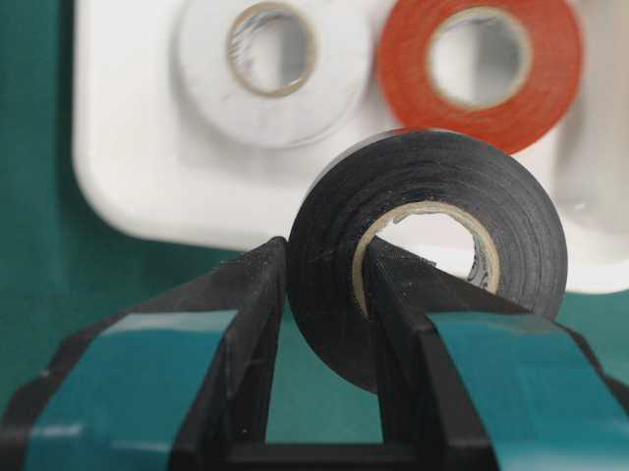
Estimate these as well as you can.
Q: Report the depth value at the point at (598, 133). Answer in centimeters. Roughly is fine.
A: 23cm.
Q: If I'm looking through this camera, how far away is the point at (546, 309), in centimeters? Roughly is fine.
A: 14cm.
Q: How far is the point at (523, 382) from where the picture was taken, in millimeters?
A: 73mm.
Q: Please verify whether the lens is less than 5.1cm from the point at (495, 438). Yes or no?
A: No.
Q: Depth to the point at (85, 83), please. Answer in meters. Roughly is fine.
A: 0.23m.
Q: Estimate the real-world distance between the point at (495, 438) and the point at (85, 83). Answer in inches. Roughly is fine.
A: 8in.
